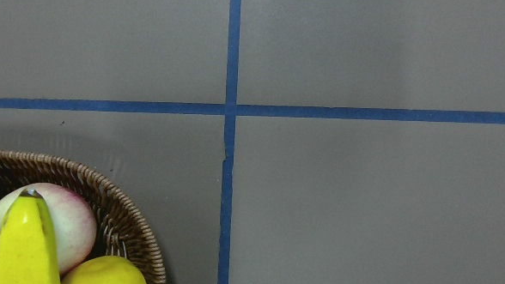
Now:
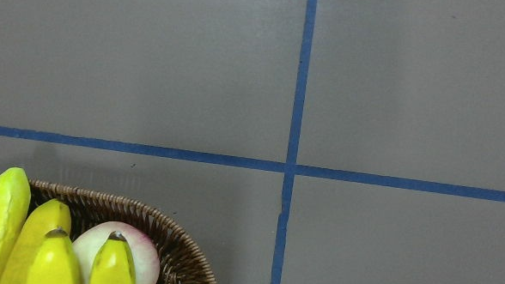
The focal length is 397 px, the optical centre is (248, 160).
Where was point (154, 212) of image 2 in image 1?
[79, 167]
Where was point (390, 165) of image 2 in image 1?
[339, 94]
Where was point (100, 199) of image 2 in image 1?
[21, 160]
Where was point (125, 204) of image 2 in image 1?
[49, 162]
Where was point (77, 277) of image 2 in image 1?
out of view
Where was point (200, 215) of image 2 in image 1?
[139, 170]
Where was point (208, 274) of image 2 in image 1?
[144, 228]
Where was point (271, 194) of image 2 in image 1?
[213, 139]
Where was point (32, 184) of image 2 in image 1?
out of view
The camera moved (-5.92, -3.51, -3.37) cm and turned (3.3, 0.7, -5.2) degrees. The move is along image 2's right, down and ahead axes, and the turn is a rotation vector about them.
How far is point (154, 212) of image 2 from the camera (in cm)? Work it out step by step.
Same point in image 1: (79, 167)
Lens distortion: small
Corrected for the turn = (79, 167) rotated by (-3.3, -0.7, 5.2) degrees = (72, 174)
Shift in x = 72 - 154 = -82 px
Pixels from centre = 72 - 248 = -176 px
Depth = (focal length * move right - pixels from centre * move ahead) / shift = (397 * (-5.92) - (-176) * (-3.37)) / (-82) = (-2350.24 - 593.12) / (-82) = -2943.36 / (-82) = 35.9 cm
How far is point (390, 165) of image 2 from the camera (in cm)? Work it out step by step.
Same point in image 1: (339, 94)
Lens distortion: small
Corrected for the turn = (339, 94) rotated by (-3.3, -0.7, 5.2) degrees = (338, 126)
Shift in x = 338 - 390 = -52 px
Pixels from centre = 338 - 248 = 90 px
Depth = (focal length * move right - pixels from centre * move ahead) / shift = (397 * (-5.92) - 90 * (-3.37)) / (-52) = (-2350.24 - (-303.3)) / (-52) = -2046.94 / (-52) = 39.4 cm
